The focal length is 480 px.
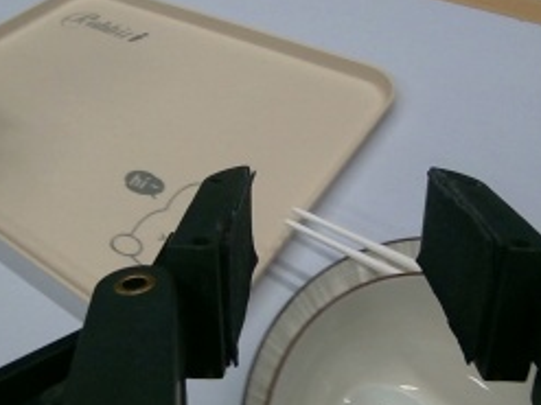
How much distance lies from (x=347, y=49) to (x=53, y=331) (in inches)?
12.37

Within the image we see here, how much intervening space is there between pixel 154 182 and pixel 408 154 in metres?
0.177

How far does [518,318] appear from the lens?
7.7cm

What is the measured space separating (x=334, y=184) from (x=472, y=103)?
0.444 feet

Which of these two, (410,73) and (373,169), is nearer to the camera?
(373,169)

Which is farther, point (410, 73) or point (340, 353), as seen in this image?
point (410, 73)

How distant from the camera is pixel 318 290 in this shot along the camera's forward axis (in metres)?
0.236

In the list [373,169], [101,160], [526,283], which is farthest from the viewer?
[101,160]

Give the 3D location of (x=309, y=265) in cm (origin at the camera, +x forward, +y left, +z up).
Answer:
(27.8, -2.4, -3.7)

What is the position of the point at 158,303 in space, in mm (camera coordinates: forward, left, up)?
(70, 16, -14)

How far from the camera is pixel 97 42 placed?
1.481 ft

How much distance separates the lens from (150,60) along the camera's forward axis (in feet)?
1.392

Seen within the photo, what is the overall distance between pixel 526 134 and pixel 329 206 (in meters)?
0.158

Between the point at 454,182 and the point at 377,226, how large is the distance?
19.7 cm

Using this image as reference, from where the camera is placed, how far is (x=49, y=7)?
49.4 centimetres

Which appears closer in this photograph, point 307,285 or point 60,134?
point 307,285

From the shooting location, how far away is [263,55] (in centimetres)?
41.3

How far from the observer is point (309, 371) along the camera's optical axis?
190 millimetres

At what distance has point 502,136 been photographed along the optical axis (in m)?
0.331

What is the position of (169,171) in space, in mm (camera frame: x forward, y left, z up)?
(334, 69, 21)

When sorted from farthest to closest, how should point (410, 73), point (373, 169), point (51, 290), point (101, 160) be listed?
point (410, 73) > point (101, 160) > point (373, 169) > point (51, 290)

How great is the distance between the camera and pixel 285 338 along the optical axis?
0.741 ft

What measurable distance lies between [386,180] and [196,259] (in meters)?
0.254
